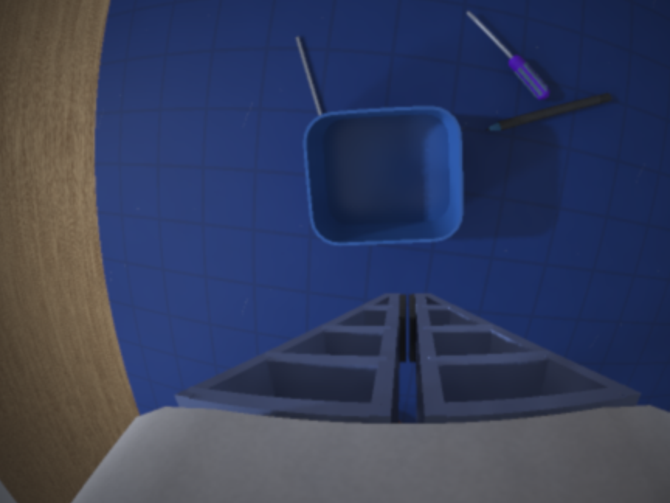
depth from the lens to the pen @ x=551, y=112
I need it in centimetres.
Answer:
~24.6 centimetres
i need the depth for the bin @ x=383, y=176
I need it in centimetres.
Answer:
~29.3 centimetres
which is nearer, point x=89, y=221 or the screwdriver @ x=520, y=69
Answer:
The screwdriver @ x=520, y=69
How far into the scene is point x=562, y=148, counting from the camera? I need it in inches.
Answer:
~10.2 inches
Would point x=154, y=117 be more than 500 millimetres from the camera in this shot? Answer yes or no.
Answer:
No
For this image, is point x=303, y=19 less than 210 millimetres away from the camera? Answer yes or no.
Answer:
No
